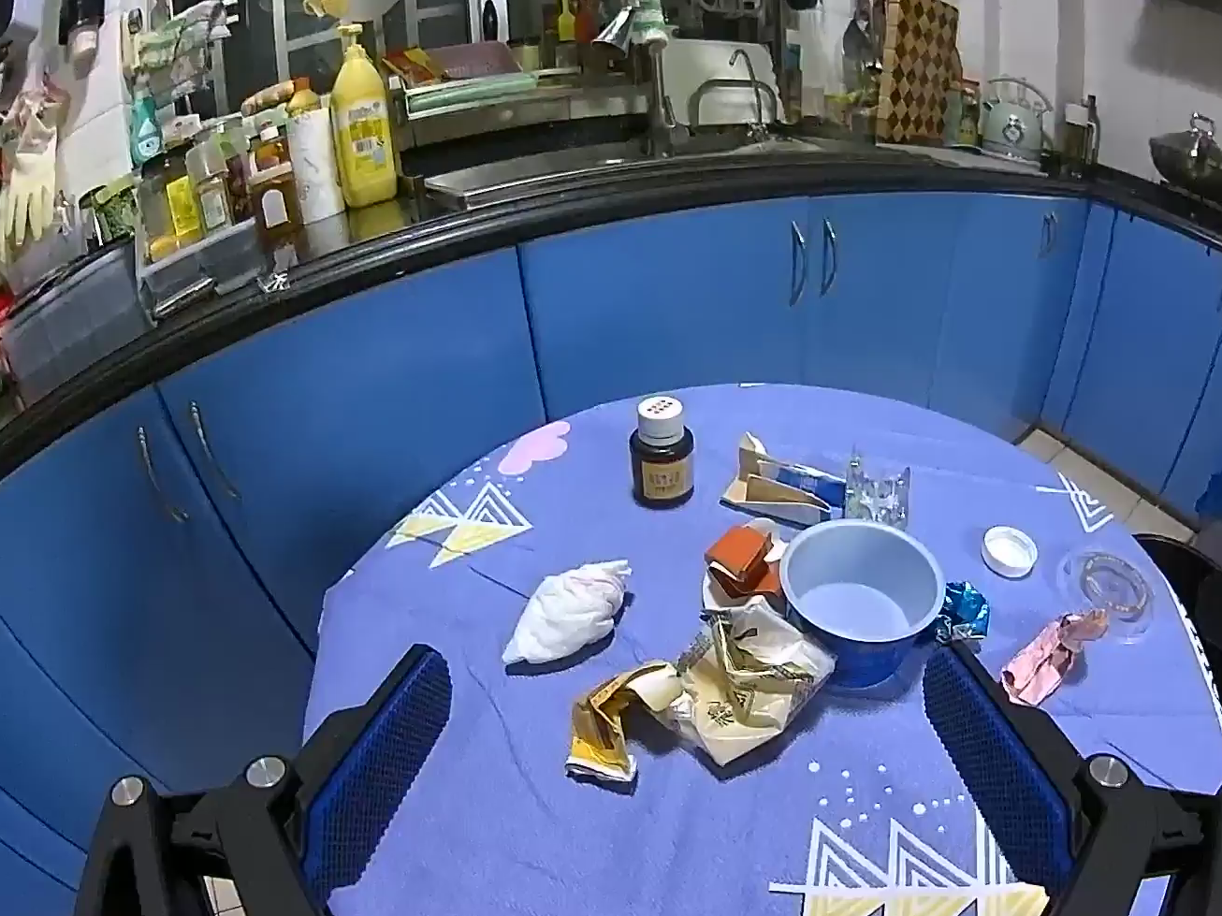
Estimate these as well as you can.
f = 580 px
If the blue wrapper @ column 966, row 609 drifted to the left in the image, would it gain clearance from the small brown bottle @ column 659, row 444?

no

If motion from the small brown bottle @ column 659, row 444's position to the blue wrapper's position continued one more equal step, would it end up to the left or right of the blue wrapper?

right

